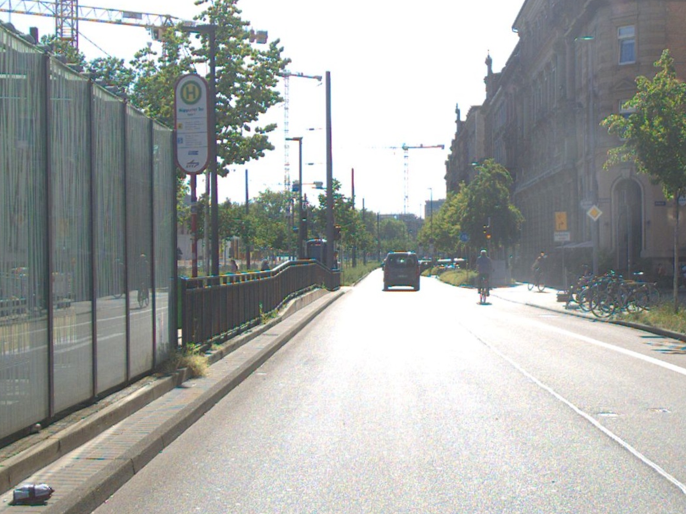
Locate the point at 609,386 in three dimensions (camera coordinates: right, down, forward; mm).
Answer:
(3307, 1537, 13005)

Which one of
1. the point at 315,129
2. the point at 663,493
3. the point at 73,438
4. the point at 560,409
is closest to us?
the point at 663,493

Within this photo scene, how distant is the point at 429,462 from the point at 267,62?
1157cm

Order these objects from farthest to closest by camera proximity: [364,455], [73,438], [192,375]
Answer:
[192,375]
[364,455]
[73,438]

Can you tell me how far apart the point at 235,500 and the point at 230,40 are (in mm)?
12917

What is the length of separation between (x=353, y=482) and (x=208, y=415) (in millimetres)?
3375

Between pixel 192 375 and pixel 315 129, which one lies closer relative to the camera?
pixel 192 375

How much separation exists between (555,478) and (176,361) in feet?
19.6

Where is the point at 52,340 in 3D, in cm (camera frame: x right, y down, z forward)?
(-215, 59, 805)

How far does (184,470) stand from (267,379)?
557cm

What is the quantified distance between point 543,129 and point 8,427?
221 feet

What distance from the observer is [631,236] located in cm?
5167

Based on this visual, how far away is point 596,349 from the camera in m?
18.4

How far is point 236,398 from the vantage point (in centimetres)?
1162

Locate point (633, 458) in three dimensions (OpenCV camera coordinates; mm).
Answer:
(2270, 1505, 8161)

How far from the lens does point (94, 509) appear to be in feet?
21.0

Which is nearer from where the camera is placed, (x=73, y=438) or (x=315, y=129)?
(x=73, y=438)

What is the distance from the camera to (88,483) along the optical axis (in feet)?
22.0

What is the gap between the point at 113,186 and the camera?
10.1m

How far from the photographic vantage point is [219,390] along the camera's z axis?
11357mm

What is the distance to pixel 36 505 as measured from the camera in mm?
6130

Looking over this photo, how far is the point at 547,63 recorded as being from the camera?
6961cm
